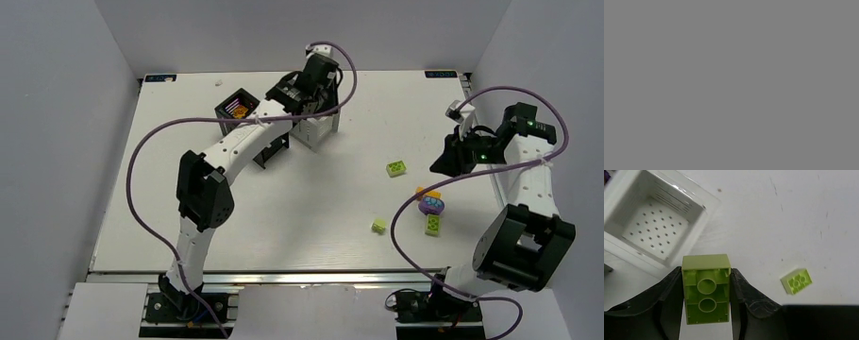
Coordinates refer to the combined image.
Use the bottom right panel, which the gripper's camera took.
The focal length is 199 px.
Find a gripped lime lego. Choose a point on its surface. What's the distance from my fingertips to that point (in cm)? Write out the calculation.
Where the fingertips would meet: pixel (707, 272), depth ≈ 14.9 cm
Gripped lime lego: pixel (706, 296), depth ≈ 13.8 cm
Forward = object depth - fingertip depth = 13.8 - 14.9 = -1.1 cm
Right of the fingertips ≈ -0.1 cm
Down from the fingertips ≈ 1.5 cm
Straight-line distance = √(forward² + right² + down²) = √((-1.1)² + (-0.1)² + 1.5²) = 1.9 cm
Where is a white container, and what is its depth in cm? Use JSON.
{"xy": [704, 210], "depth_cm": 21.4}
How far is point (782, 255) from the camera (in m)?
0.38
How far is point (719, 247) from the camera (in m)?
0.35
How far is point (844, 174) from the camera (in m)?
0.42
